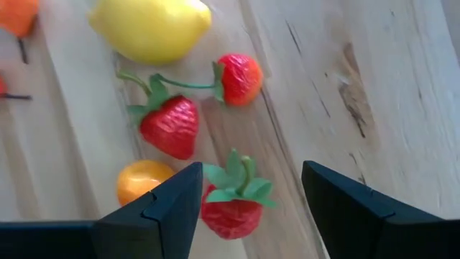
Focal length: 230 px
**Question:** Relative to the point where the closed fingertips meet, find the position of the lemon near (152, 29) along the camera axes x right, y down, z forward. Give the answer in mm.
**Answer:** (-46, -62, -8)

